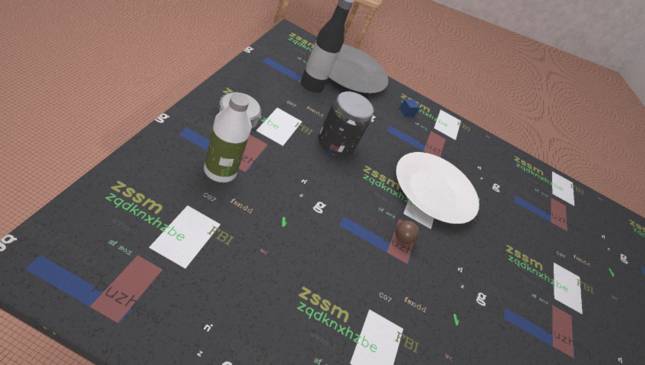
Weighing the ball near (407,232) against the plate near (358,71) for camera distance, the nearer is the ball.
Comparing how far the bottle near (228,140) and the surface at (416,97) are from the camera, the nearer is the bottle near (228,140).
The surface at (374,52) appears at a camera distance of 267.9 cm.
